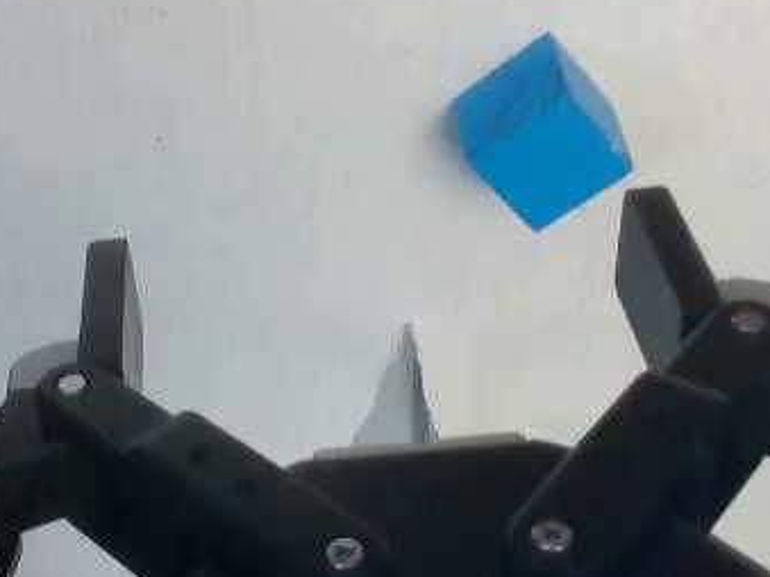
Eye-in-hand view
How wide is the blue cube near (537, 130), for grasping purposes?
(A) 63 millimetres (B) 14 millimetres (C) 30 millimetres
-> A
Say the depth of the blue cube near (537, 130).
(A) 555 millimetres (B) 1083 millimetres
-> A
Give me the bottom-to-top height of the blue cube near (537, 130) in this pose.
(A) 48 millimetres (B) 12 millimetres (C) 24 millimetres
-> A
